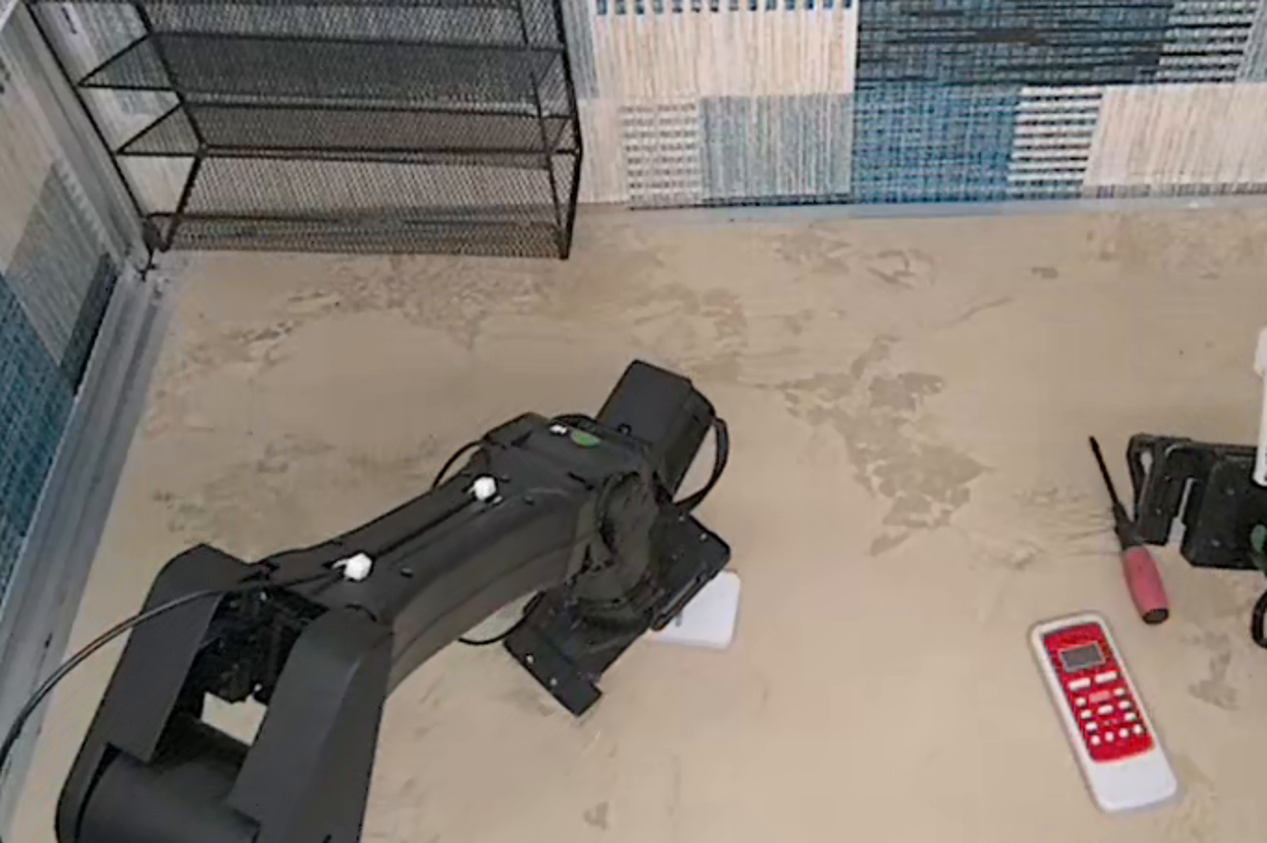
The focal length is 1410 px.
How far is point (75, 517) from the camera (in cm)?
107.5
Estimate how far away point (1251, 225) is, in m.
1.233
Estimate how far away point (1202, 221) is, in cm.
123.4
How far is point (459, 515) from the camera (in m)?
0.614
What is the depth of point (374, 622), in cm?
52.7
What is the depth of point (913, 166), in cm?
124.6
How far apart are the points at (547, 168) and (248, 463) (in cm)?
32.9
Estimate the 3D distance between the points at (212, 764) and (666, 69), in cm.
76.8
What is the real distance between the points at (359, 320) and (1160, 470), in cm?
68.0
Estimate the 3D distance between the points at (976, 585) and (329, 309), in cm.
57.9
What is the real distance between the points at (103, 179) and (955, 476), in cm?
75.9
